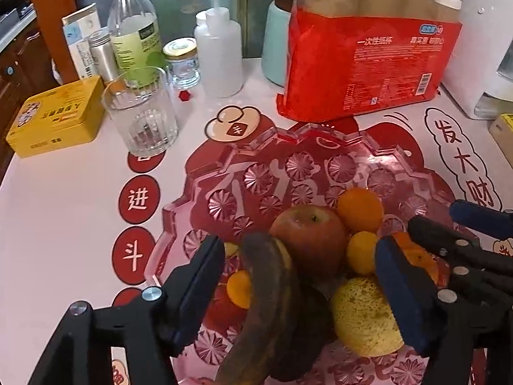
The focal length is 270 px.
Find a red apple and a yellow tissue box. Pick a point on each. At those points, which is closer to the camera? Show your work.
Red apple: pixel (313, 233), depth ≈ 21.3 cm
Yellow tissue box: pixel (67, 105), depth ≈ 28.7 cm
Compare the depths: 21.3 < 28.7
Closer: red apple
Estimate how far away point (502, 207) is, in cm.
31.8
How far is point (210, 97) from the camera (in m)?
0.382
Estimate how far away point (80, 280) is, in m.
0.207
